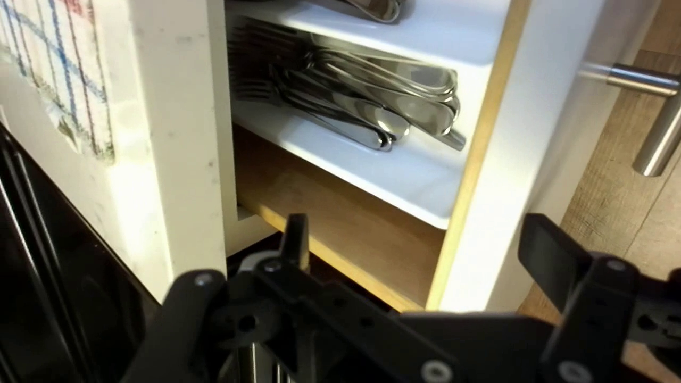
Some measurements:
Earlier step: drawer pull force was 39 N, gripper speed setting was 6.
Input: Camera distance of the white tray at column 388, row 176? Measure in inches.
Output: 11.5 inches
Input: Could you estimate how far point column 465, row 17 is from the camera? Measure in inches.
Output: 10.1 inches
Input: Point column 620, row 361 or point column 141, row 25, farther from camera?
Output: point column 141, row 25
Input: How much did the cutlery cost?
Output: I can't tell what the cutlery cost from a photo.
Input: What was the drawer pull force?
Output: The drawer pull force was 39 N.
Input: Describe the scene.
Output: An open drawer holds a white organizer with metal forks and other cutlery lying in it. A checked cloth hangs at the upper left, and a metal handle is on the drawer's front at the right. Black gripper fingers reach in from the bottom, with a wood-look floor visible on the right.
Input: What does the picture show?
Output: It shows a robot gripper over an open drawer of silverware.
